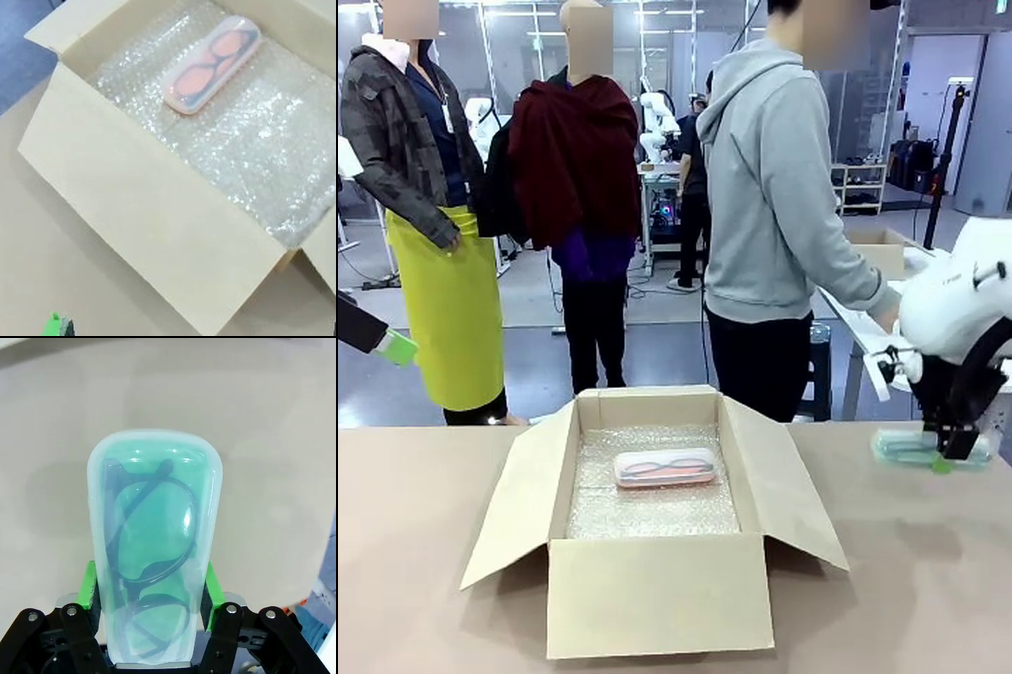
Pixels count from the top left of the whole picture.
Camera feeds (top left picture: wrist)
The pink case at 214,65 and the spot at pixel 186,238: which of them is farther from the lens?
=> The pink case at 214,65 is more distant.
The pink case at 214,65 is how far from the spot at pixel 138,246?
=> Around 25.8 cm, point to point.
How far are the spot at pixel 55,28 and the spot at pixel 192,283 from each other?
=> That's roughly 38.8 cm.
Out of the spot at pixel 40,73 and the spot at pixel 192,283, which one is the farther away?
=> The spot at pixel 40,73, I'd say.
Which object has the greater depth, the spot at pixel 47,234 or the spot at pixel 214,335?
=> The spot at pixel 47,234 lies farther out.
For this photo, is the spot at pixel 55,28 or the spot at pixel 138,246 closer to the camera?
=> That would be the spot at pixel 138,246.
